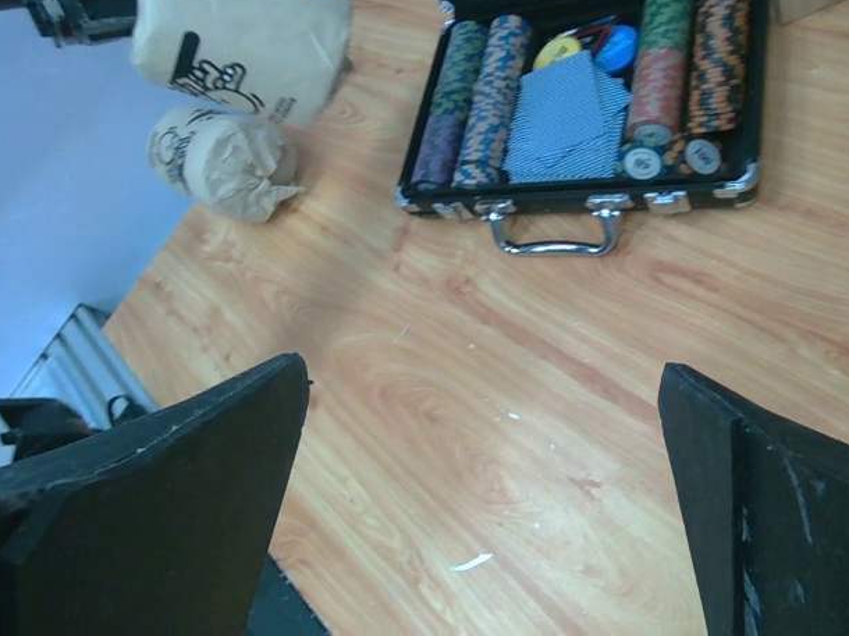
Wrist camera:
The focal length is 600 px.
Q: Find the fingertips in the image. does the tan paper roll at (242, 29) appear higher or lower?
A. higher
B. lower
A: A. higher
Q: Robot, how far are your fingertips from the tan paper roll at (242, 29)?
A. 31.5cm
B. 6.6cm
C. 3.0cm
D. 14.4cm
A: A. 31.5cm
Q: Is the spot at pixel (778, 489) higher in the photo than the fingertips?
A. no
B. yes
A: A. no
